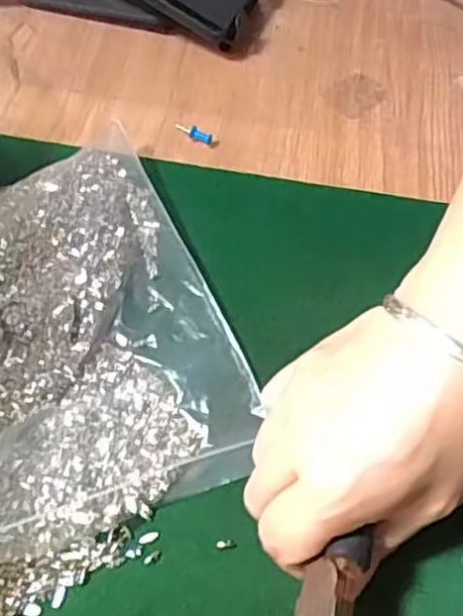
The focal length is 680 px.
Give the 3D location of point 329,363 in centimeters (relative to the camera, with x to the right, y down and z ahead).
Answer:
(3.5, 2.0, 24.0)

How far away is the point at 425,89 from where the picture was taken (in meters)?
0.41

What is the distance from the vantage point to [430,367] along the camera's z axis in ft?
0.69

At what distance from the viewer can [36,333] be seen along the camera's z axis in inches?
11.64

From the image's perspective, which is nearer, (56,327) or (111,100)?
(56,327)

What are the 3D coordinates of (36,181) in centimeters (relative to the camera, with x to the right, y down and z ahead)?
(-9.6, -6.3, 34.0)

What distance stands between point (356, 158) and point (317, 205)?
4.3 centimetres

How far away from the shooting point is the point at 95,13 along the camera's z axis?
43.7cm

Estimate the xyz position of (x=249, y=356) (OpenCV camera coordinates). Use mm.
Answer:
(8, 21, 307)

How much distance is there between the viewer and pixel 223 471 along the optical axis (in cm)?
28.0

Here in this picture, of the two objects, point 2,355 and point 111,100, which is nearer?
point 2,355

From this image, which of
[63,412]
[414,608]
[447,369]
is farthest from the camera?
[63,412]

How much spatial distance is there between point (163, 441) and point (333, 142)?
0.20 m

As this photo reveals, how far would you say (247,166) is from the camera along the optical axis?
0.37 m

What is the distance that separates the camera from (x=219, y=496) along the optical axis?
0.28 metres

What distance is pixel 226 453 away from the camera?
28.3 centimetres

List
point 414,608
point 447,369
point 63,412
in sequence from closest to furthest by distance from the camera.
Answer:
point 447,369 < point 414,608 < point 63,412

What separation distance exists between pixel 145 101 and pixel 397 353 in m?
0.25

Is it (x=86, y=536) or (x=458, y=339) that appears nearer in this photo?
(x=458, y=339)

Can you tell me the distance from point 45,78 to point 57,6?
67 millimetres

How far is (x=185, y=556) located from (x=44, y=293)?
124 mm

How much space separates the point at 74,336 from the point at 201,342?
54mm

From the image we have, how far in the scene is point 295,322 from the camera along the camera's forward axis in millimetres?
319
